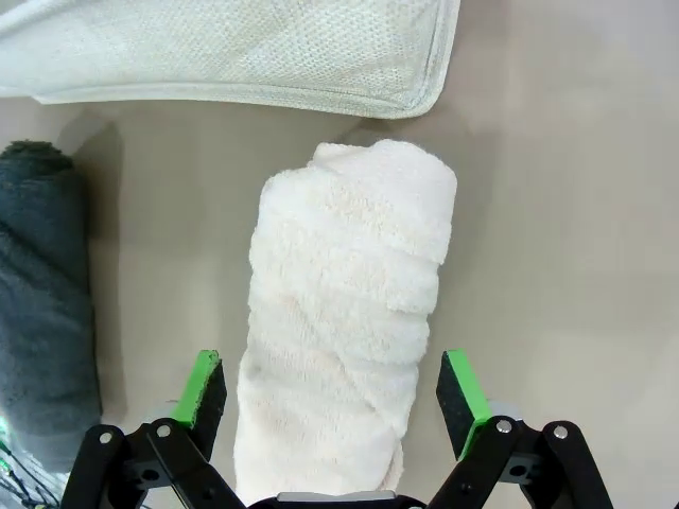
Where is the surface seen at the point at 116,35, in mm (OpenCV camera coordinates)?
(-72, -72, 93)

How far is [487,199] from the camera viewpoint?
17.7cm

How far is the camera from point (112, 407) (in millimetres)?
237

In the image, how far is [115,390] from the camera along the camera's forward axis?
0.233 metres

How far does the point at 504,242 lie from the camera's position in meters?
0.179

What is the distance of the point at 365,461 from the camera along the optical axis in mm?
140

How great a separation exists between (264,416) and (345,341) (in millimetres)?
45

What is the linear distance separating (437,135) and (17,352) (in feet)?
0.838

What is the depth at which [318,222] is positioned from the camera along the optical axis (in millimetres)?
130

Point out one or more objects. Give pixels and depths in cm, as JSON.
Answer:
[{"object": "pale pink rolled terry towel", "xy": [350, 308], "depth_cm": 13.1}]

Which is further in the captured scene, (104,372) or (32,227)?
(104,372)

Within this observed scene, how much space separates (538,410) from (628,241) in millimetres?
109

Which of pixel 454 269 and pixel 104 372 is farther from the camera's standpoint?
pixel 104 372

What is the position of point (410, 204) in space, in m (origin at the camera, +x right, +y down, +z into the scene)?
(0.024, -0.020, 0.128)

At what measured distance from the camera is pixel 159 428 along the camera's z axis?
0.296 ft

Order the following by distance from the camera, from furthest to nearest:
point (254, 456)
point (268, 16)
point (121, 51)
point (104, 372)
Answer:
point (104, 372), point (254, 456), point (121, 51), point (268, 16)

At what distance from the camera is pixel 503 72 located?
0.537ft

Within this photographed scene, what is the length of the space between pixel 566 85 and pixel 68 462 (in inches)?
14.72
